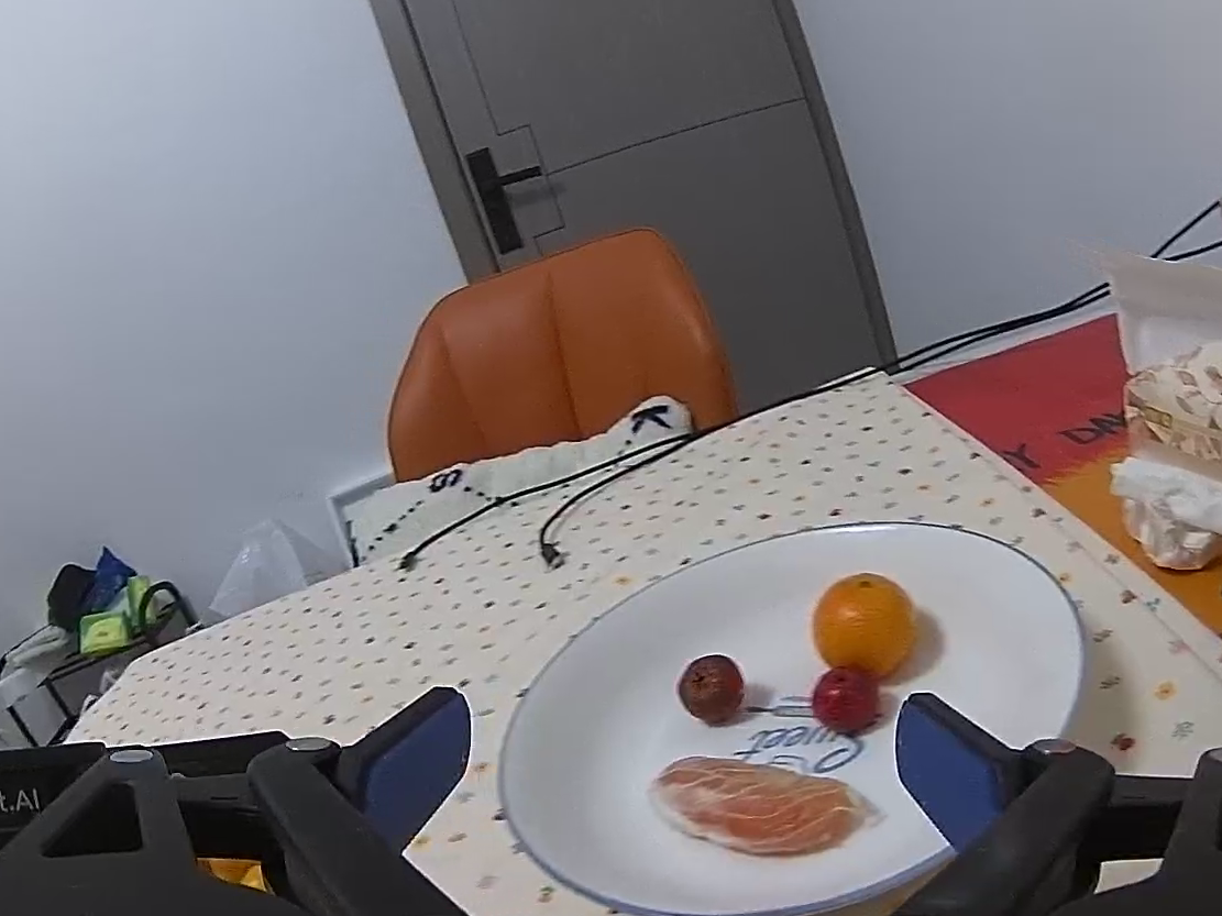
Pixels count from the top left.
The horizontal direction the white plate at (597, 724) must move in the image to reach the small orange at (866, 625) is right.
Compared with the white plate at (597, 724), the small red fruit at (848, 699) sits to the right in the photo.
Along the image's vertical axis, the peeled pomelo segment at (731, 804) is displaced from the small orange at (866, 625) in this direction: down.
